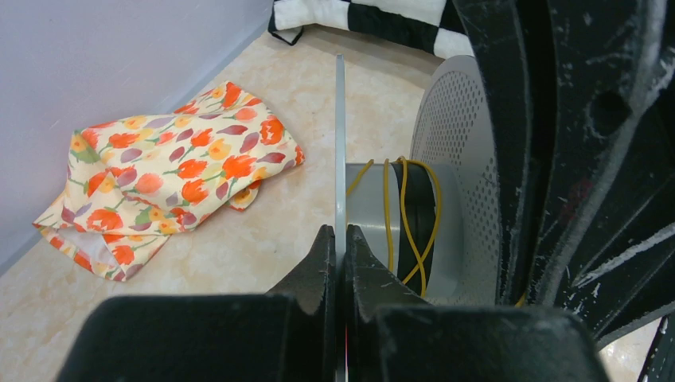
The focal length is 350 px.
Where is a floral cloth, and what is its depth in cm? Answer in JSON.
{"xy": [160, 167], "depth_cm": 43.4}
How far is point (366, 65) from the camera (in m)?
0.576
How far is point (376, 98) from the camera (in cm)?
54.2
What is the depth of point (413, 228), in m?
0.170
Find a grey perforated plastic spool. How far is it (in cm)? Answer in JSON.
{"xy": [453, 141], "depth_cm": 18.5}
